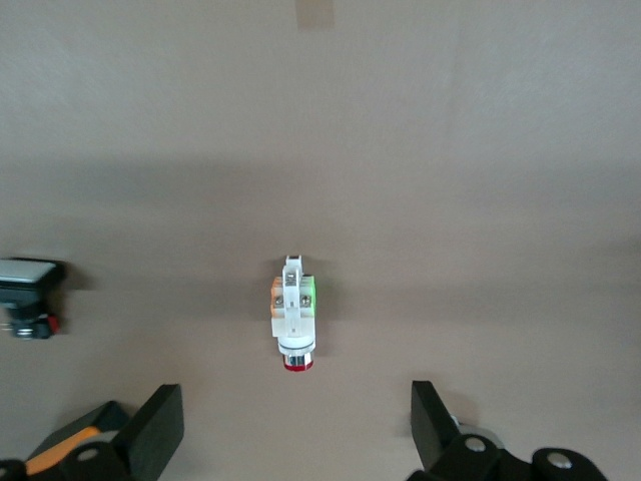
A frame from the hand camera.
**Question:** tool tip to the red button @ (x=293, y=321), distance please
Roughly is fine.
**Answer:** About 4 inches.

